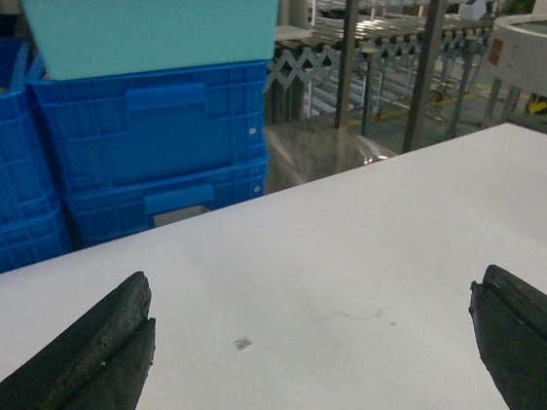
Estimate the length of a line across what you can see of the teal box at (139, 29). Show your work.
Real span ≈ 30.3 cm
Edge pixels: (30, 29), (276, 29)
Apparent span = 276 − 30 = 246 px
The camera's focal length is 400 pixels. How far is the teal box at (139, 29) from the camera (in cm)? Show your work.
Depth = focal length × real span / apparent span = 400 × 30.3 / 246 = 49.3 cm
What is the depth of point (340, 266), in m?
0.50
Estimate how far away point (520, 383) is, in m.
0.08
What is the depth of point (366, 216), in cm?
60.8
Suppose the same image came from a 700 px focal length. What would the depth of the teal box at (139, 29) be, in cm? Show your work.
Depth = focal length × real span / apparent span = 700 × 30.3 / 246 = 86.2 cm
